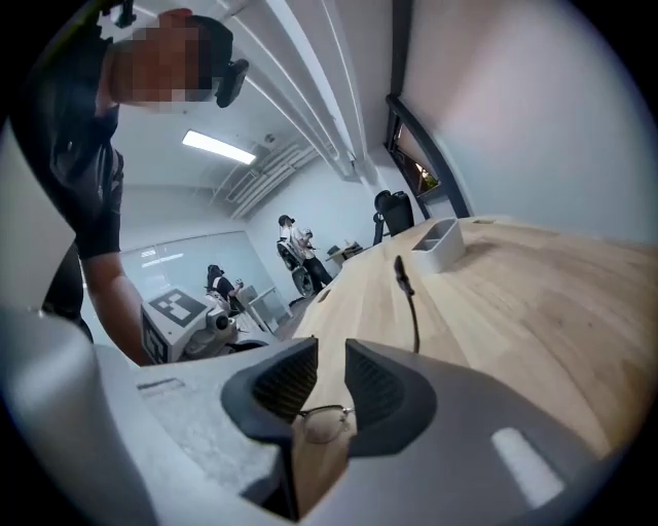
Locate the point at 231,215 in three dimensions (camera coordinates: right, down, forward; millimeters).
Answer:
(-2542, -1217, 3560)

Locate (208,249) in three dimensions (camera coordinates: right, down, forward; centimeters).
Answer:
(-253.9, -26.8, 275.8)

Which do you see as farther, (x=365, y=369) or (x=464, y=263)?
(x=464, y=263)

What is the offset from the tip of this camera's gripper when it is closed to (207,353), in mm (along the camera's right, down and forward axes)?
(-124, 45, 19)

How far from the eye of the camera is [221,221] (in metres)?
3.28

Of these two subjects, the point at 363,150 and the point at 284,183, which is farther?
the point at 284,183

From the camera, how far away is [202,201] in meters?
2.90

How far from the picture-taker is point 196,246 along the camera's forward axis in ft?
8.36

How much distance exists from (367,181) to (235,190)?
118.75 inches

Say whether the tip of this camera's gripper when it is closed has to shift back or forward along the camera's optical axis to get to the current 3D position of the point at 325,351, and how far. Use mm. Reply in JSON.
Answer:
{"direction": "forward", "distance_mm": 179}

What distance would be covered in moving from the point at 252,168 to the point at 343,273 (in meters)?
3.33

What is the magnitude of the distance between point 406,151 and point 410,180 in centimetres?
38.6

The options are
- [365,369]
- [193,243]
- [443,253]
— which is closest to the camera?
[365,369]

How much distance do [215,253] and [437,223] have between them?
3.72 metres

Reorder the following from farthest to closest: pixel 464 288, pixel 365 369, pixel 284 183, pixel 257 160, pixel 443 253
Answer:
pixel 284 183, pixel 257 160, pixel 443 253, pixel 464 288, pixel 365 369

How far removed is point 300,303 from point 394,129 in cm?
392.7

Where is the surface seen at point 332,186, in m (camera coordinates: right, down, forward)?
(0.066, -1.667, 3.221)

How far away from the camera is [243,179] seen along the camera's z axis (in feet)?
9.43

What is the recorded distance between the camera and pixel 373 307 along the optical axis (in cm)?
35.1

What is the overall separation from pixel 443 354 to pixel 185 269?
3411mm

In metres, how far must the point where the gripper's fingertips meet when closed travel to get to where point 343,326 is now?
0.26

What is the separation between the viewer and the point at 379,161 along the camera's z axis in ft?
6.31

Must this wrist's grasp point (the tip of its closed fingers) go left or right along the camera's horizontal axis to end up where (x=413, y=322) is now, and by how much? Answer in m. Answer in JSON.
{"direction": "right", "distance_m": 0.147}

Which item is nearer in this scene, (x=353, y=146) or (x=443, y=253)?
(x=443, y=253)

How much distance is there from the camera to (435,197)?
4.869 feet

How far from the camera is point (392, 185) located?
1966 millimetres

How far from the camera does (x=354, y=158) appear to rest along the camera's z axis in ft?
8.38
